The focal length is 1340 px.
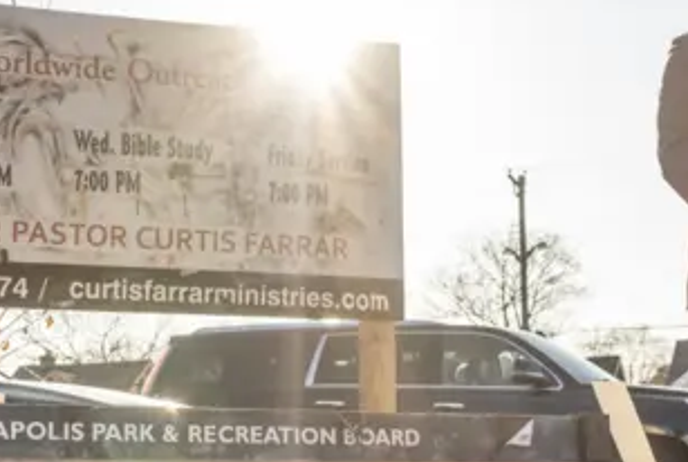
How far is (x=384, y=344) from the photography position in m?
5.30

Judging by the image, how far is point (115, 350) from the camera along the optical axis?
38.7 metres

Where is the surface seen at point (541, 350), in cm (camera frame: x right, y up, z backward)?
(135, -83, -936)

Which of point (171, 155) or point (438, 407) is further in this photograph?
point (438, 407)

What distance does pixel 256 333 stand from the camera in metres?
9.95

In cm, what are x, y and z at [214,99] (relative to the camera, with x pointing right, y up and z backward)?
(-50, 50, -513)

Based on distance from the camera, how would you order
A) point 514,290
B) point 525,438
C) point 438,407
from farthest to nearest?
point 514,290 > point 438,407 > point 525,438

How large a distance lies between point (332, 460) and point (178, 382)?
18.9ft

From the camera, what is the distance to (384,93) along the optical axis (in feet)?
17.6

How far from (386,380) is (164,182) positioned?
1166mm

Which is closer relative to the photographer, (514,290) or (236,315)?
(236,315)

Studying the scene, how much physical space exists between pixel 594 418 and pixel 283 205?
1.45m

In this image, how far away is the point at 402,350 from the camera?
9.65 meters

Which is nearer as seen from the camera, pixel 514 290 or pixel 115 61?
pixel 115 61

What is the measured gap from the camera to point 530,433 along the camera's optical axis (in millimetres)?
4447

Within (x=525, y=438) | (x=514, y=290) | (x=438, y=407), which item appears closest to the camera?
(x=525, y=438)

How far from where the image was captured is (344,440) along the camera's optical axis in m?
4.29

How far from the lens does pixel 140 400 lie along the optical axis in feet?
26.1

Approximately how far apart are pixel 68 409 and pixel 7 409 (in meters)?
0.19

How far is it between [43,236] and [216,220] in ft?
2.15

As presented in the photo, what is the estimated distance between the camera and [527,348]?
9.37 metres

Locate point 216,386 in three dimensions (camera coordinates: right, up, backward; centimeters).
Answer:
(-94, -115, -979)

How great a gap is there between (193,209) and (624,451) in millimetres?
2629
